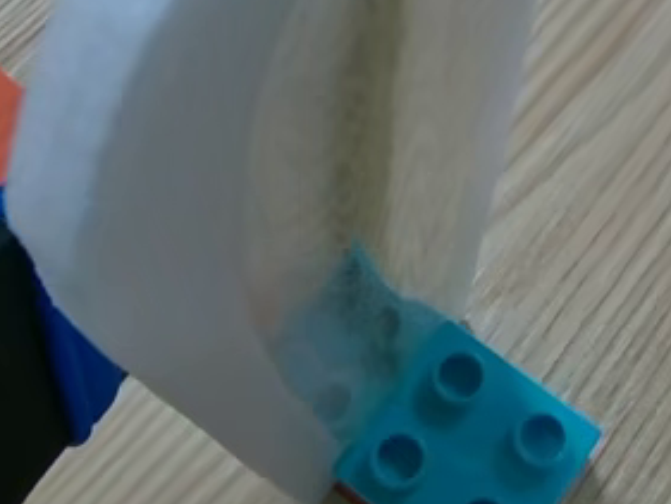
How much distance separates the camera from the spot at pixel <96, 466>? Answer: Approximately 177 millimeters
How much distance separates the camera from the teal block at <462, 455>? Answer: Approximately 149 millimeters
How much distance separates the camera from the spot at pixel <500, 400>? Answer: Approximately 150 millimeters
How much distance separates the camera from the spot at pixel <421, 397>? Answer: Approximately 151 millimeters
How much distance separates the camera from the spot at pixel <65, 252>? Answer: Approximately 72 millimeters
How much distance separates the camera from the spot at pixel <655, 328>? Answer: Approximately 176 millimeters
